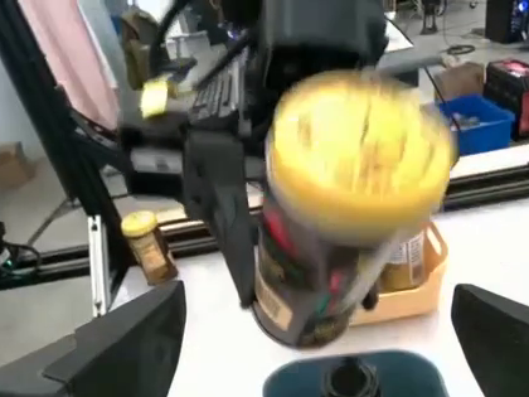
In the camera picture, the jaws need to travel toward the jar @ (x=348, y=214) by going up.
